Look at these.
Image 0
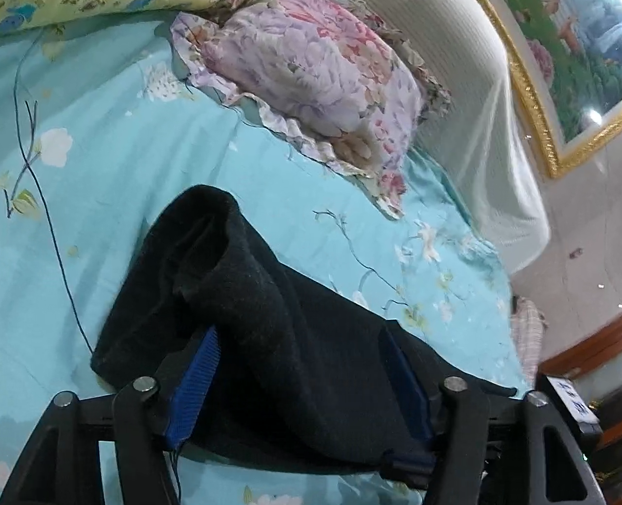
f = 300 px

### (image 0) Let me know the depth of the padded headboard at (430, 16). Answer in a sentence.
I'd estimate 374 millimeters.

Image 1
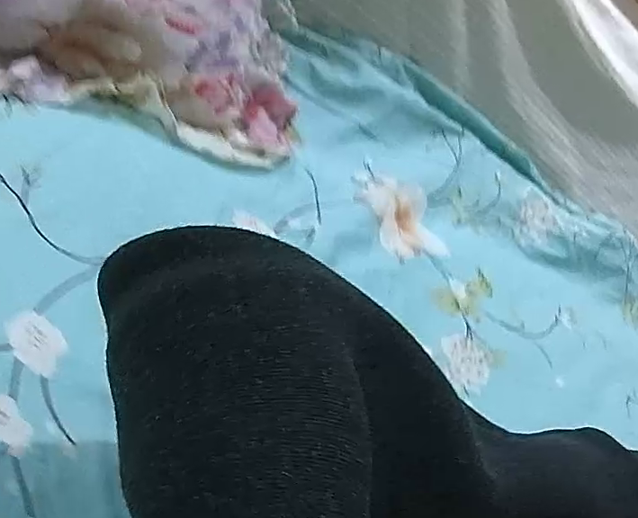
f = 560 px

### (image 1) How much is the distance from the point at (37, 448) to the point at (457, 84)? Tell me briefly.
554 millimeters

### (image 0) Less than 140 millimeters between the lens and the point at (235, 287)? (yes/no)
Yes

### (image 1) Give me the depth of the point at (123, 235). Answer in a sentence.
It's roughly 282 millimeters from the lens.

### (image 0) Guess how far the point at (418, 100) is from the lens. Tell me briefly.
Roughly 466 millimeters from the viewpoint.

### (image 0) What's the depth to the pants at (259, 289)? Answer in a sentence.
It's about 112 millimeters away.

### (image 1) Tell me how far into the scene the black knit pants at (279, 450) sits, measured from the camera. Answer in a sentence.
Its depth is about 98 millimeters.

